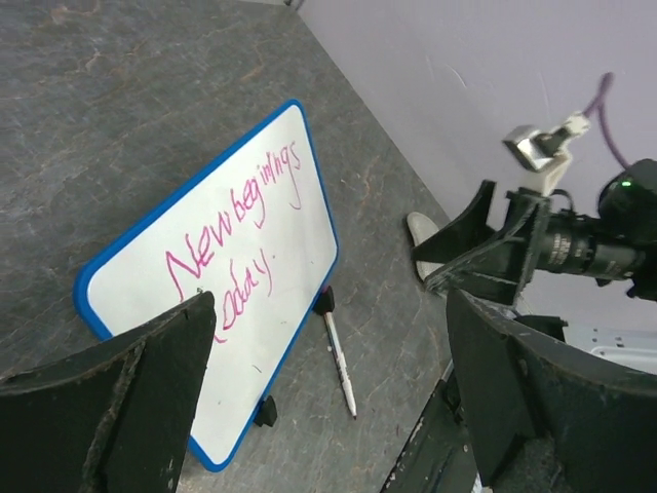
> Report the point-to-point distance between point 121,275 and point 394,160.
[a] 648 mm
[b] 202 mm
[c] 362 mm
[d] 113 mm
a
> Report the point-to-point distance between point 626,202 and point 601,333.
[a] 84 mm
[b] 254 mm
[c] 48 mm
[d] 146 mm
b
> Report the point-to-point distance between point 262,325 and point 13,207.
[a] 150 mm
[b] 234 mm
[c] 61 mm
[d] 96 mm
b
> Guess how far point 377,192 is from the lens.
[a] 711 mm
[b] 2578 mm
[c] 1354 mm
a
